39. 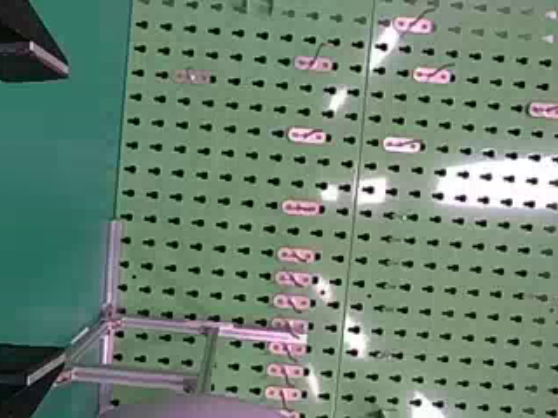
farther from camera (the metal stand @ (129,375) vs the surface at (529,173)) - The surface at (529,173).
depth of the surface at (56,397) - 559 millimeters.
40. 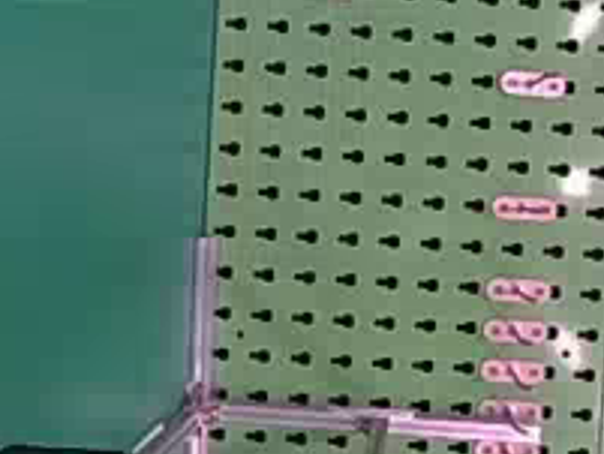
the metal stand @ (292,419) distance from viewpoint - 794 millimeters.
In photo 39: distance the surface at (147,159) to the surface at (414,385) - 746 millimeters.
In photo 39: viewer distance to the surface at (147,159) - 757 millimeters.
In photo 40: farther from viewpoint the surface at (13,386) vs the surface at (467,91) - The surface at (467,91).
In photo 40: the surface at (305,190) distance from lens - 794 millimeters.
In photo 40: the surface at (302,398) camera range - 821 millimeters.
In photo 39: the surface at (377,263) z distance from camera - 816 millimeters.
